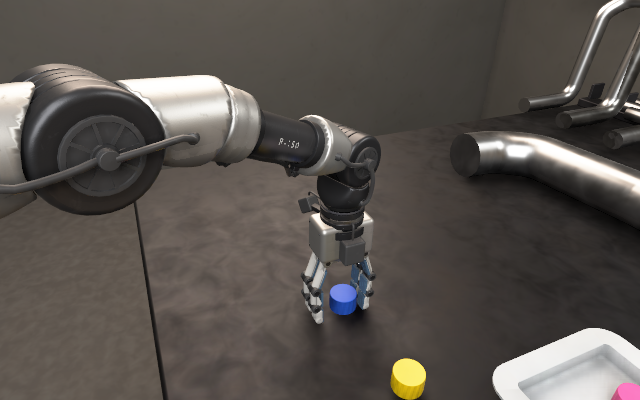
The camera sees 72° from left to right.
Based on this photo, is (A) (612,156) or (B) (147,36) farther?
(B) (147,36)

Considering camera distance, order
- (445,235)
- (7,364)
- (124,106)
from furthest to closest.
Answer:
1. (7,364)
2. (445,235)
3. (124,106)

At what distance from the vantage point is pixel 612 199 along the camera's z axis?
0.936 meters

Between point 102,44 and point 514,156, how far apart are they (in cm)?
215.7

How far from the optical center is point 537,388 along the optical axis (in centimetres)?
59.6

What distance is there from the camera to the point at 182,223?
0.929 metres

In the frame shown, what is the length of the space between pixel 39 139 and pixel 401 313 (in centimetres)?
58.0

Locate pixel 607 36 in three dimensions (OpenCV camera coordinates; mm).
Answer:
(1707, -971, 2610)

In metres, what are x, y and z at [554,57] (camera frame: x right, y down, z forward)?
(1.575, -0.957, 2.953)

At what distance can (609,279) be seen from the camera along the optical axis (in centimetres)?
80.1

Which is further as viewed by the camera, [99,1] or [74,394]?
[99,1]

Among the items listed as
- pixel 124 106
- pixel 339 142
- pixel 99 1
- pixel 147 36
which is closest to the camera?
pixel 124 106

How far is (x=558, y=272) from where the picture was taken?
2.673 feet

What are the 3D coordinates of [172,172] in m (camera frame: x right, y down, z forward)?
(-0.379, -0.071, 1.130)

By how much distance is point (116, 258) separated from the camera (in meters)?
2.059

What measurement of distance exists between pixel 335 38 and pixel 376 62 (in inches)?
14.40

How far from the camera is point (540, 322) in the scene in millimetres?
705

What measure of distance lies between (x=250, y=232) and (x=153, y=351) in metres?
0.966

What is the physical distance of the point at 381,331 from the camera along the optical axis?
682mm

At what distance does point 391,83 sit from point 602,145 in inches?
77.52

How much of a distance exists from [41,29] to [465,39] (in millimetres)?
2695

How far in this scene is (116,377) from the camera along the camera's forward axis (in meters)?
1.504

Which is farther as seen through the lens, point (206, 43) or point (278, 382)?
point (206, 43)
